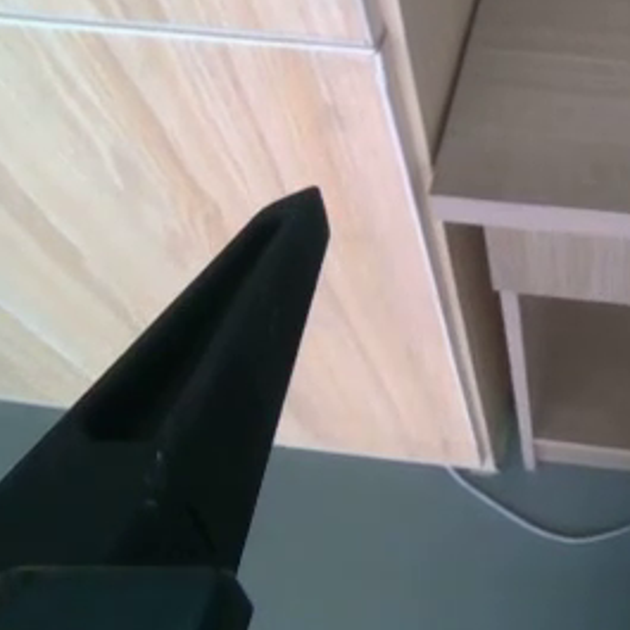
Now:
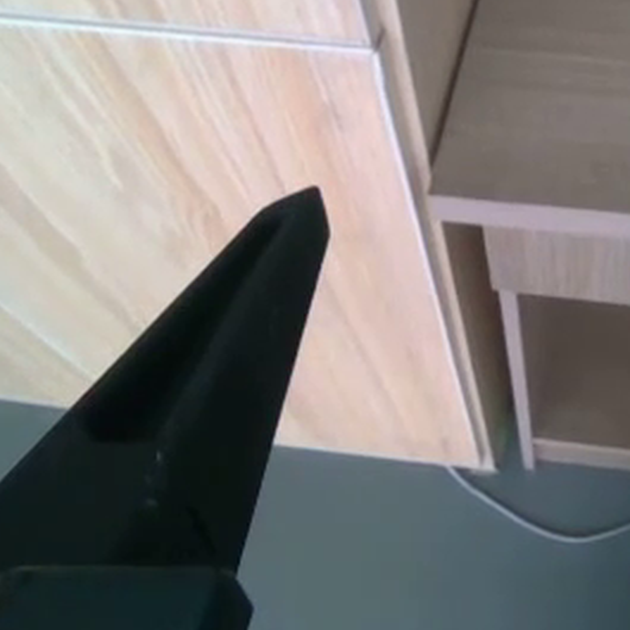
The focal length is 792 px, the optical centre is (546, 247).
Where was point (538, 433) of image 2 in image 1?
[539, 434]
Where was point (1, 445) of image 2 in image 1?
[0, 446]
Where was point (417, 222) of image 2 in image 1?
[418, 222]
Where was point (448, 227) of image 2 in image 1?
[449, 227]
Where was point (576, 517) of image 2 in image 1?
[577, 517]
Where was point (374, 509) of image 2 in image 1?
[374, 510]
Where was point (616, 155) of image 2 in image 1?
[618, 155]
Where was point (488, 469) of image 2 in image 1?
[489, 470]
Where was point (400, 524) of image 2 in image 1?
[401, 524]
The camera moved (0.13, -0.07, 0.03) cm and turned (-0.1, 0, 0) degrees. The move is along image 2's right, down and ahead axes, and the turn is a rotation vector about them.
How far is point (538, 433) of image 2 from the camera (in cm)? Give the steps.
Match in image 1: (539, 434)
Lens distortion: small
Without the rotation = (539, 434) rotated by (0.1, 0, 0) degrees = (539, 433)
Shift in x = 539 - 538 = 1 px, too small to triangulate
Depth ≈ 103.6 cm
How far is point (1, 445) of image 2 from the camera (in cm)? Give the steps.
Match in image 1: (0, 446)
Lens distortion: small
Without the rotation = (0, 446) rotated by (0.1, 0, 0) degrees = (0, 445)
Shift in x = 0 - 1 = -1 px, too small to triangulate
Depth ≈ 119.7 cm
